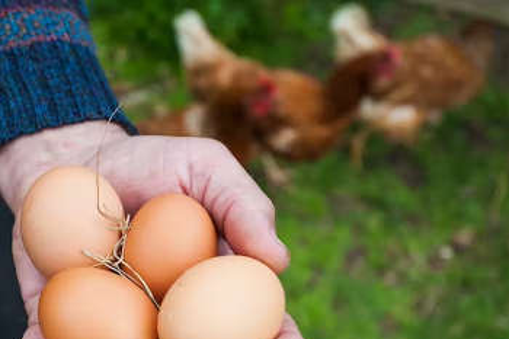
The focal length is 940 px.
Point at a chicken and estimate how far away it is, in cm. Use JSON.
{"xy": [265, 99], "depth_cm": 163.1}
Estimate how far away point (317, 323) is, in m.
1.478
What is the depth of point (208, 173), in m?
0.830
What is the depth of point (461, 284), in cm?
154.0
